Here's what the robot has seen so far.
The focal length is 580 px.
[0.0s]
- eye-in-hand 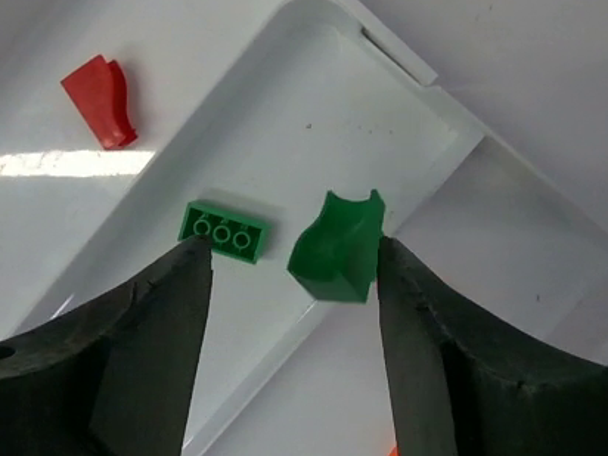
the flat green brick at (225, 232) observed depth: 22.8 cm
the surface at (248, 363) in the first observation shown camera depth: 24.0 cm
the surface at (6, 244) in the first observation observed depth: 24.0 cm
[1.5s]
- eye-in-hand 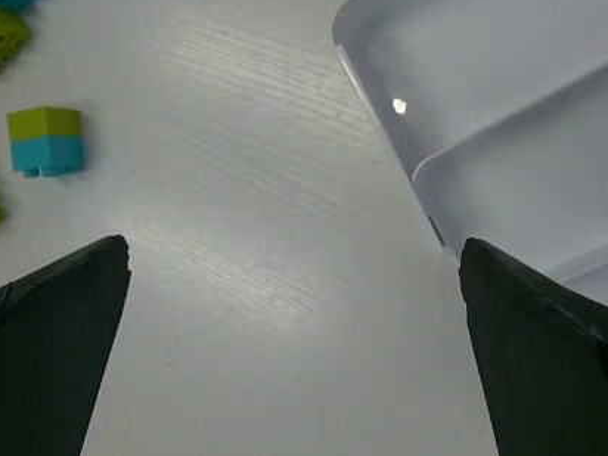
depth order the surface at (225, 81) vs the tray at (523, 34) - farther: the surface at (225, 81)
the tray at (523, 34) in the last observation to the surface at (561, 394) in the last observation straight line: 25.0 cm
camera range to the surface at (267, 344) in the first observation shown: 23.8 cm
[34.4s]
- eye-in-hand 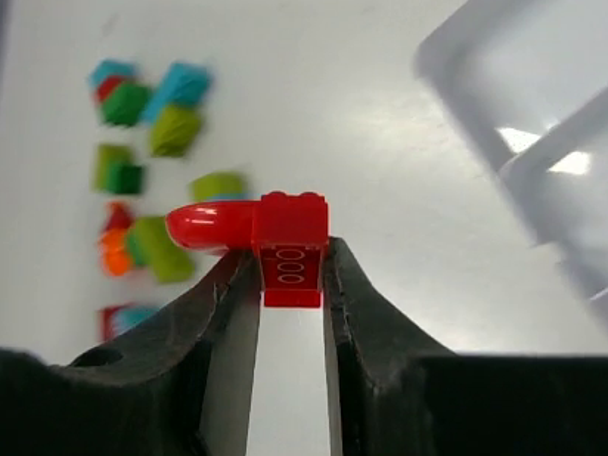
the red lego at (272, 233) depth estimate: 12.8 cm
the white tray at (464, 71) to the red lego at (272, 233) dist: 27.5 cm
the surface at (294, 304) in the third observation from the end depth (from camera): 23.5 cm
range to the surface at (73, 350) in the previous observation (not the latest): 12.0 cm
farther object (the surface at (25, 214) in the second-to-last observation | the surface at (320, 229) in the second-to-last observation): the surface at (25, 214) in the second-to-last observation
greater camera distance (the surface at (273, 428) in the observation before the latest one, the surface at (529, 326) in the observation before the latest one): the surface at (273, 428) in the observation before the latest one
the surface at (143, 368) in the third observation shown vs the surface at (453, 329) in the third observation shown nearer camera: the surface at (143, 368) in the third observation shown
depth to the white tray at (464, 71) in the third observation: 36.0 cm
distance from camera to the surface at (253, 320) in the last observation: 9.2 cm
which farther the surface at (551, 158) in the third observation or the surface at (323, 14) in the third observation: the surface at (323, 14) in the third observation
